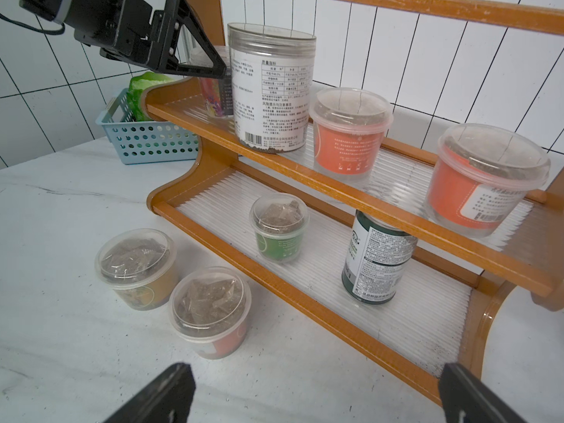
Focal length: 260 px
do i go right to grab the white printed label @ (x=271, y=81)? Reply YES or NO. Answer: NO
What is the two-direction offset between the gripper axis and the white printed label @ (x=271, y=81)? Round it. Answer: Left by 5 cm / up by 10 cm
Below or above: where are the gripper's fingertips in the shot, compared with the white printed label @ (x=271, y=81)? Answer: Below
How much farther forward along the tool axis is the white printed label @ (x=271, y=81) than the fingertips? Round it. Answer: Approximately 21 cm
